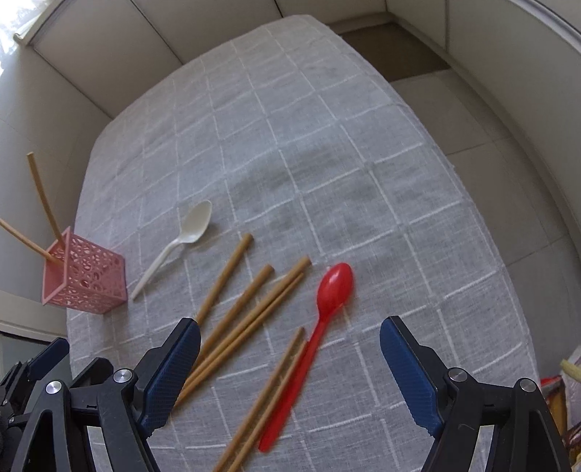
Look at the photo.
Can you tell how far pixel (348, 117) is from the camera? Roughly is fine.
Approximately 0.28 m.

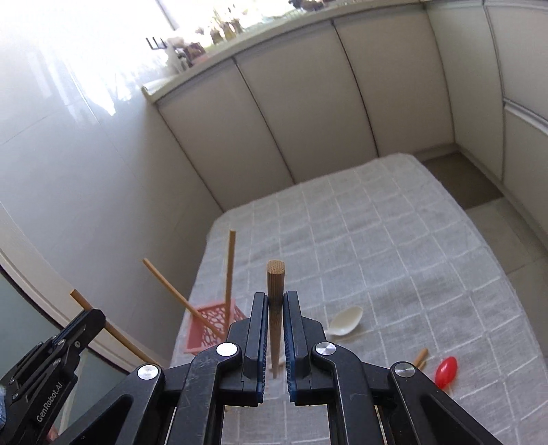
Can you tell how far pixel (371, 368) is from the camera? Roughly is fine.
Approximately 0.06 m.

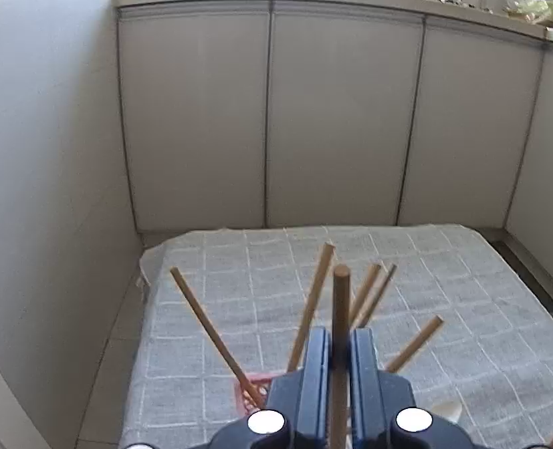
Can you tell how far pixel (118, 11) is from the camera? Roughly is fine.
Approximately 0.88 m.

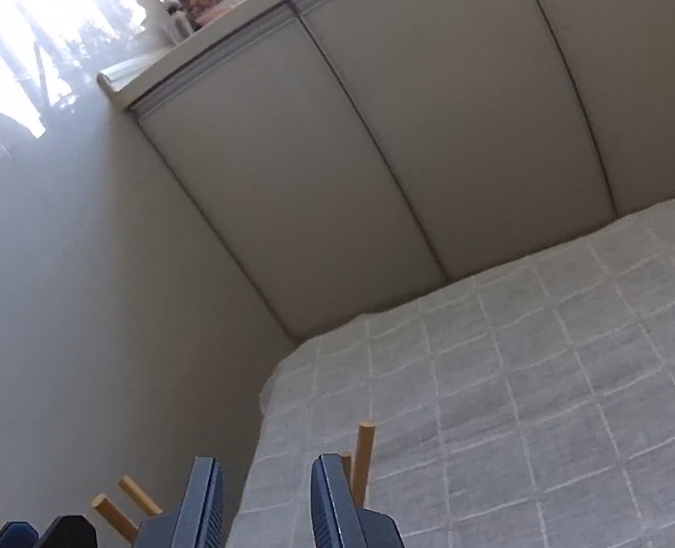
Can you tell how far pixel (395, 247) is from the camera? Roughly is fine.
Approximately 1.05 m.

